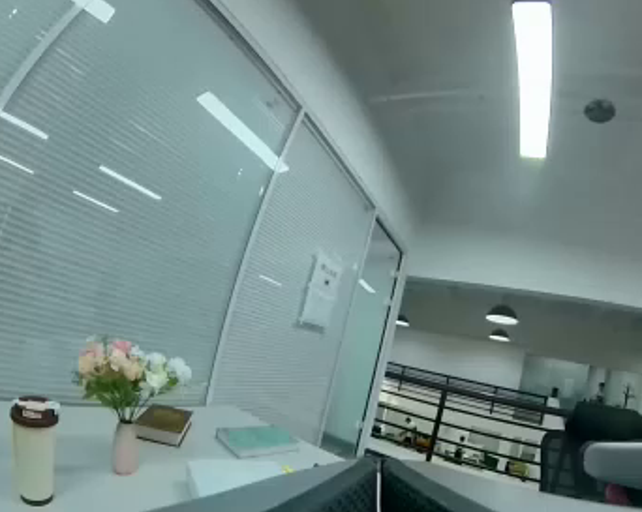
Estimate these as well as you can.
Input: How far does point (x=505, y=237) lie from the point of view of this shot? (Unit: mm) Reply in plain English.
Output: The estimated depth of point (x=505, y=237) from the camera is 2908 millimeters.
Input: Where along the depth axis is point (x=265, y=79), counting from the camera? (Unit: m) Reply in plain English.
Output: Along the camera's viewing axis, point (x=265, y=79) is 1.457 meters out.
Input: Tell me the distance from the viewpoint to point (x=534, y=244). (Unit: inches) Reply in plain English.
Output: Point (x=534, y=244) lies at roughly 106.8 inches from the camera.
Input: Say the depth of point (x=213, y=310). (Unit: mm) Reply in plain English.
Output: From the viewpoint of this photo, point (x=213, y=310) is 1288 millimeters away.
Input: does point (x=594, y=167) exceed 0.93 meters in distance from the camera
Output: yes
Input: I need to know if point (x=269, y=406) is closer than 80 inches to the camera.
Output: yes
